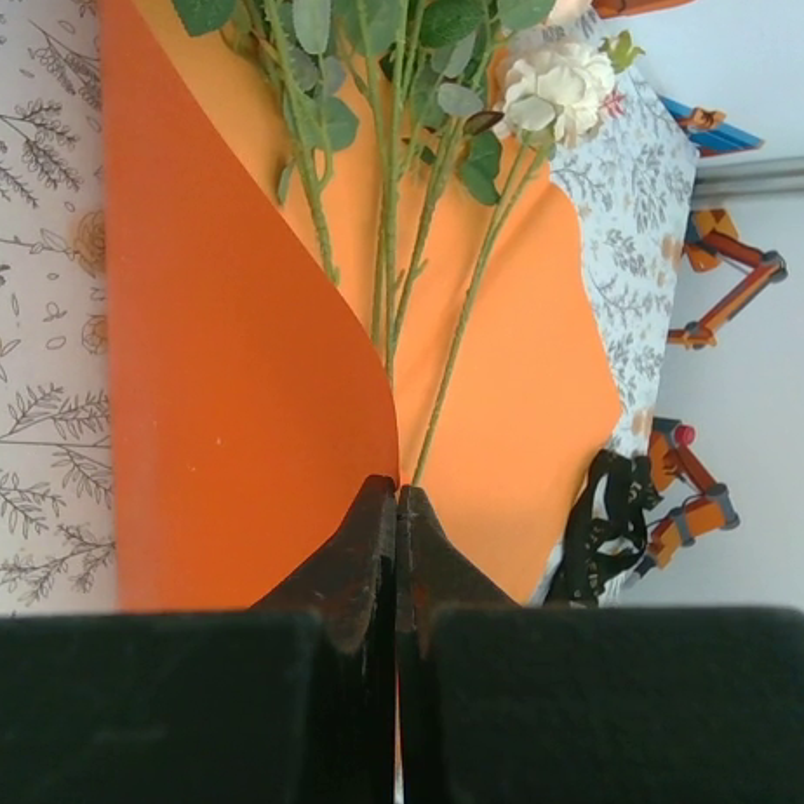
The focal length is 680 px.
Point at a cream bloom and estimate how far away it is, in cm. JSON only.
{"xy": [557, 84], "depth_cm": 46.4}
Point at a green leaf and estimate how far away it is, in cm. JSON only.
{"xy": [206, 20], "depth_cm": 26.6}
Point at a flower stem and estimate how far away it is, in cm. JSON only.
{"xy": [519, 180], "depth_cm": 51.7}
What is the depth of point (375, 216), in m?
0.41
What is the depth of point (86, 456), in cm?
29.8
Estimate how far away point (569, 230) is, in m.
0.58
